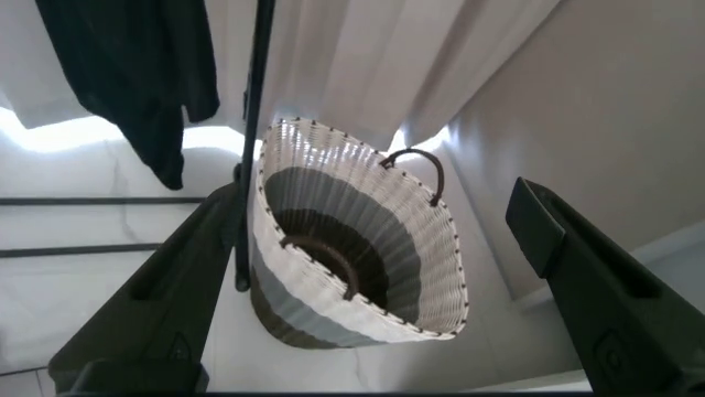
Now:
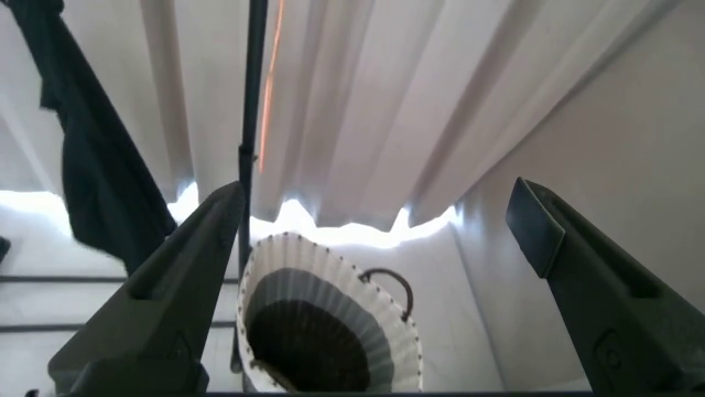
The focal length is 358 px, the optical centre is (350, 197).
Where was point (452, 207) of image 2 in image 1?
[447, 126]
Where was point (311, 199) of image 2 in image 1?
[305, 114]
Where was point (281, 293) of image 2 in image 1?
[287, 200]
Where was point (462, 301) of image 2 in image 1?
[462, 218]
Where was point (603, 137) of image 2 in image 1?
[613, 26]
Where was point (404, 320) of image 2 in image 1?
[434, 204]
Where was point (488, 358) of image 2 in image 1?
[491, 270]
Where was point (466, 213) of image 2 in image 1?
[461, 132]
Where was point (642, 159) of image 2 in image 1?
[657, 41]
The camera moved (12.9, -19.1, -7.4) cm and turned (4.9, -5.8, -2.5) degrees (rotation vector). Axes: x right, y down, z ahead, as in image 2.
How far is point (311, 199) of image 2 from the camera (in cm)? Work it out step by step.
Match in image 1: (305, 114)
Lens distortion: small
Without the rotation = (305, 114) rotated by (-4.9, 5.8, 2.5) degrees = (345, 145)
Parallax in y = 145 − 199 = -54 px
Pixels from centre = 145 − 197 = -52 px
Depth = (focal length × move down − pixels from centre × move ahead) ÷ parallax = (358 × (-19.1) − (-52) × (-7.4)) ÷ (-54) = (-6837.8 − 384.8) ÷ (-54) = -7222.6 ÷ (-54) = 133.8 cm
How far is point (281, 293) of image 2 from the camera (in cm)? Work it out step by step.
Match in image 1: (287, 200)
Lens distortion: small
Without the rotation = (287, 200) rotated by (-4.9, 5.8, 2.5) degrees = (323, 229)
Parallax in y = 229 − 293 = -64 px
Pixels from centre = 229 − 197 = 32 px
Depth = (focal length × move down − pixels from centre × move ahead) ÷ parallax = (358 × (-19.1) − 32 × (-7.4)) ÷ (-64) = (-6837.8 − (-236.8)) ÷ (-64) = -6601 ÷ (-64) = 103.1 cm
